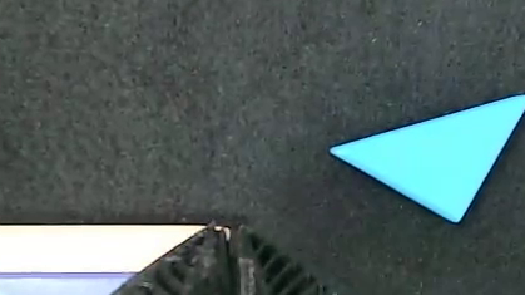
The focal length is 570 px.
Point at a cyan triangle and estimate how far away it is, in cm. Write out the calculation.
Pixel: (437, 156)
Opposite edges: (429, 120), (458, 222)
Size in pixels = √((458 - 429)² + (222 - 120)²) = 106 px
True size ≈ 2.6 cm
Depth = focal length × true size / size in pixels = 570 × 2.6 / 106 = 14.0 cm
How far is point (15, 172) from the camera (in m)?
0.14
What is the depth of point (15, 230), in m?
0.14
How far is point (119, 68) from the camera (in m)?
0.14
